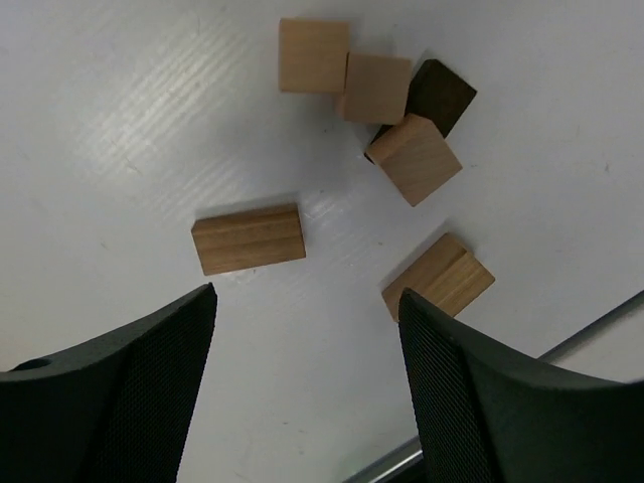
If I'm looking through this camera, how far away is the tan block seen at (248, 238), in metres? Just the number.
0.220

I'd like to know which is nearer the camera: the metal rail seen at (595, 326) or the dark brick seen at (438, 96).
dark brick

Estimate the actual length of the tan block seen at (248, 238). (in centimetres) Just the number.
6.0

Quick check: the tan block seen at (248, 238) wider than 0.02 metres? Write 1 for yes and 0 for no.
1

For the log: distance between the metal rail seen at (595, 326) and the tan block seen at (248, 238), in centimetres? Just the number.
26.9

